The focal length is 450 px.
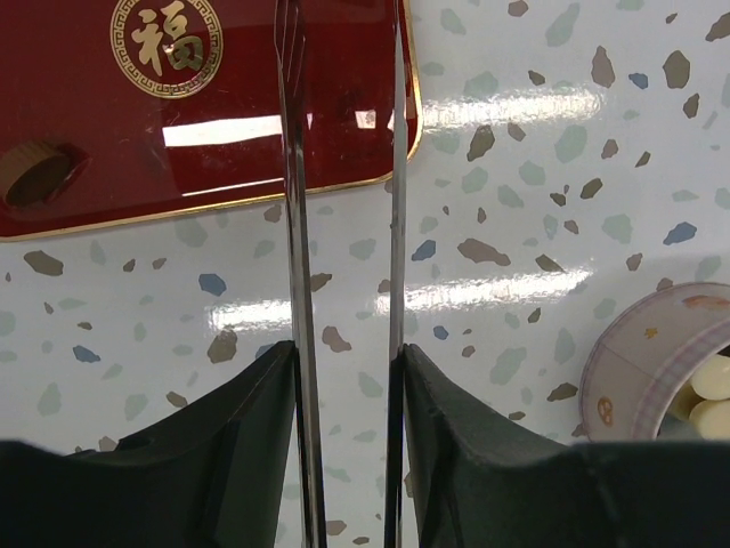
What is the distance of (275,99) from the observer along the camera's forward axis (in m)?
0.23

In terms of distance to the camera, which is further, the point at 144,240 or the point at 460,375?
the point at 460,375

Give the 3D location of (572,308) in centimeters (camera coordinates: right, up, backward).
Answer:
(11.7, -1.8, -26.0)

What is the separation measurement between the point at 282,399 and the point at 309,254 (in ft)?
0.45

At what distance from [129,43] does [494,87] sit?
0.19m

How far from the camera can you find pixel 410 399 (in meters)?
0.11

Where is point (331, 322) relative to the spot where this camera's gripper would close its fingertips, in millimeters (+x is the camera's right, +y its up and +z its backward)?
(-15, -1, -108)

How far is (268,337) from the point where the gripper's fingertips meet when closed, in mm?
121

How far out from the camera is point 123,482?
0.146 feet

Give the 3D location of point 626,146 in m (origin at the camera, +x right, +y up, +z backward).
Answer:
(0.140, 0.072, -0.242)

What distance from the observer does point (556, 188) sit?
24.5 cm

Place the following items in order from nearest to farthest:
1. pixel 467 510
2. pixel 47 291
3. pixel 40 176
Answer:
pixel 467 510 < pixel 40 176 < pixel 47 291

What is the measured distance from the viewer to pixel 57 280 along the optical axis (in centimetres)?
24.5

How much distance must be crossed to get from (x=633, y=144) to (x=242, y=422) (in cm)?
25.2

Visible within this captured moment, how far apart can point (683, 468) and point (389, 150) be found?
217 mm

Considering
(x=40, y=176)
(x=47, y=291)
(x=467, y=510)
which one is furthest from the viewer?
(x=47, y=291)

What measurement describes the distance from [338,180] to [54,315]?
0.18 meters

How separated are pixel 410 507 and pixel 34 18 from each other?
1.111ft

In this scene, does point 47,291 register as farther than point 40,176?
Yes

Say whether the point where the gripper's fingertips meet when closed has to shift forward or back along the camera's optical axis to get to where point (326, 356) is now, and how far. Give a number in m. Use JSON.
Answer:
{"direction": "forward", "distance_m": 0.112}

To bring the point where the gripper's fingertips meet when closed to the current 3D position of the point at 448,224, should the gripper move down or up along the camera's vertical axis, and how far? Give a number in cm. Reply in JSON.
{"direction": "up", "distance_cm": 5.4}

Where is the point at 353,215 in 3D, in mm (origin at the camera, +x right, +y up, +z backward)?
(-11, 34, -244)

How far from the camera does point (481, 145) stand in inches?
9.39

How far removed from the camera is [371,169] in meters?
0.24

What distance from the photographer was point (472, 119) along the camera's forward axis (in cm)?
23.5

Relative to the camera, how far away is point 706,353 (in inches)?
7.93

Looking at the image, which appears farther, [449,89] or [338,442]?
[338,442]
